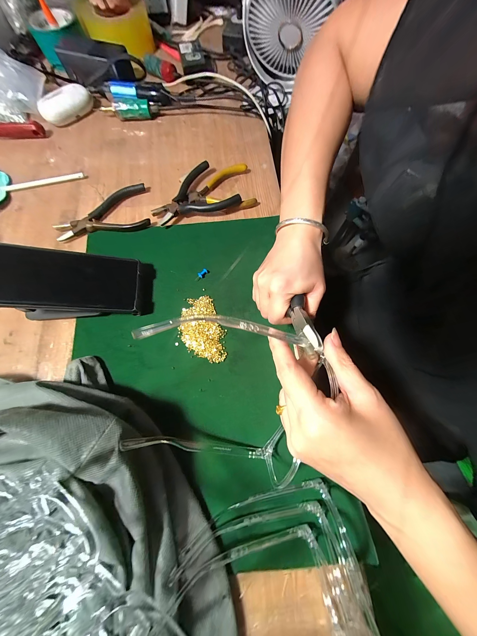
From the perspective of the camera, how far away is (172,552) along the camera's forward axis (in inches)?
7.45

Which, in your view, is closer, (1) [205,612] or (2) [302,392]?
(2) [302,392]

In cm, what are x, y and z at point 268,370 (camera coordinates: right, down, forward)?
(3.8, 6.6, 26.6)

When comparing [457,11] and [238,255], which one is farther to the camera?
[238,255]

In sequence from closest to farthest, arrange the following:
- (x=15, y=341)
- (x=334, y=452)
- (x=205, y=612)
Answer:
(x=334, y=452) → (x=205, y=612) → (x=15, y=341)

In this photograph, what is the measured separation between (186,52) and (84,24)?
0.211 metres

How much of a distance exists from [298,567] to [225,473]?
0.357ft

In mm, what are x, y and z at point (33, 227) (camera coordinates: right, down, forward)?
(-319, -141, 332)

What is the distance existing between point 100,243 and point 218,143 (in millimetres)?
271

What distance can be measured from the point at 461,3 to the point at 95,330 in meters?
0.423

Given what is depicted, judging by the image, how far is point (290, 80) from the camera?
0.415 meters

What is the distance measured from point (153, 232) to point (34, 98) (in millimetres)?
356

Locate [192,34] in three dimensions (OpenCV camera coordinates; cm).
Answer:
(-10.1, -62.7, 47.4)

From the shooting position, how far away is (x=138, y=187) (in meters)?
0.340

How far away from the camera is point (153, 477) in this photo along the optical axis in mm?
202

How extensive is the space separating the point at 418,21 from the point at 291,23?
29.1 centimetres

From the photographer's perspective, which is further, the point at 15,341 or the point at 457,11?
the point at 15,341

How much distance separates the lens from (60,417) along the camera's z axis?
0.565 feet

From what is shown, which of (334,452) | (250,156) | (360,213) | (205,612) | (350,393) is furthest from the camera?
(360,213)

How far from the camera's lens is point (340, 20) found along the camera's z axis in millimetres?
186

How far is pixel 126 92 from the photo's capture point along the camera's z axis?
388 mm

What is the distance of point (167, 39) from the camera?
0.484 m

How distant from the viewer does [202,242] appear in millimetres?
320
